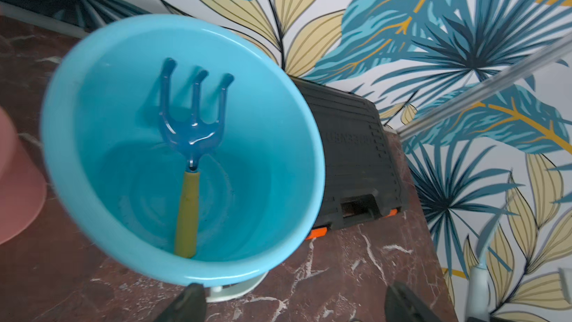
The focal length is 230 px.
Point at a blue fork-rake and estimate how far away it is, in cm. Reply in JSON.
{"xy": [192, 136], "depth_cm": 26.1}
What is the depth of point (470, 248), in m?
0.68
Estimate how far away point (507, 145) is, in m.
0.63
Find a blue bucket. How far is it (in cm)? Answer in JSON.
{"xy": [131, 199], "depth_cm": 28.6}
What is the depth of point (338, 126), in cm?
48.1
